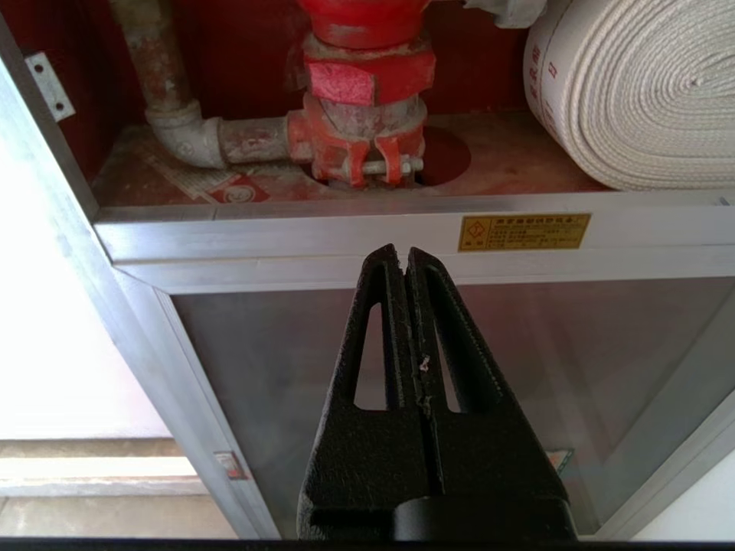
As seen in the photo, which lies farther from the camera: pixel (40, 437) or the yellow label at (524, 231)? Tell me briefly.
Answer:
Pixel (40, 437) is further.
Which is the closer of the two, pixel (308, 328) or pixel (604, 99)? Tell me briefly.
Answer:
Pretty sure it's pixel (604, 99).
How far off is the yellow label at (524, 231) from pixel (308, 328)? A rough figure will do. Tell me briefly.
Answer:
Just about 200 millimetres.
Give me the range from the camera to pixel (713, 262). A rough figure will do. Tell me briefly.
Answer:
Around 388 millimetres.
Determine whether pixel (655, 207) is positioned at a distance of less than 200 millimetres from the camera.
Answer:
no
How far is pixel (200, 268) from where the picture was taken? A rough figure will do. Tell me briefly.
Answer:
Roughly 383 millimetres.
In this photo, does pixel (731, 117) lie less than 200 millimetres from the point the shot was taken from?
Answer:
no
